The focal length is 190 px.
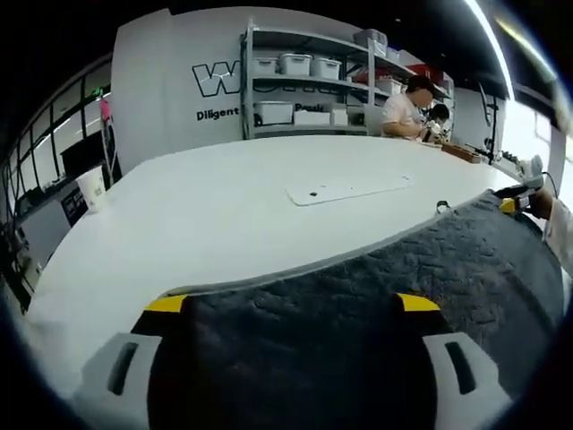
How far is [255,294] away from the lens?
0.112m

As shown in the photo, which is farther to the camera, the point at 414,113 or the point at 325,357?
the point at 414,113

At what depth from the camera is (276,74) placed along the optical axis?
149.5cm

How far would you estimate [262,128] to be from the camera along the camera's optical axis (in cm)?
184.3

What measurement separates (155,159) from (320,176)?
64.5 cm

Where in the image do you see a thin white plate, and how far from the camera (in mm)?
(350, 188), 279 mm

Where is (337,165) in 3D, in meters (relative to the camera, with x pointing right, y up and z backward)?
(0.103, 0.107, -0.390)

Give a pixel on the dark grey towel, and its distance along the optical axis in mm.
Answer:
(376, 296), 105 mm

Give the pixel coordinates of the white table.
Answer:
[224, 215]

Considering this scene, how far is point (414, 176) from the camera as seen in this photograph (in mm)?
351

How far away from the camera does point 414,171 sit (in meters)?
0.382

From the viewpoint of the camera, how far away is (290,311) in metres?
0.093

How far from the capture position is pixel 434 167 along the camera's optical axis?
0.451 m

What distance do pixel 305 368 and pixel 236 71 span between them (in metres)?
2.605

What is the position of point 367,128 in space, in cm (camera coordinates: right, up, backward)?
(64.6, 72.2, -137.6)

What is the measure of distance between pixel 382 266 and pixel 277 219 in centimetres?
11.8

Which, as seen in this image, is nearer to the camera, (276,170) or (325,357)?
(325,357)

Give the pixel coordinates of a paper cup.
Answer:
[94,186]

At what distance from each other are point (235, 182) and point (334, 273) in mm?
234

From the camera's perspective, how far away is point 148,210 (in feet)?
0.763

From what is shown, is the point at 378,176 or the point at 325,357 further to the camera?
the point at 378,176
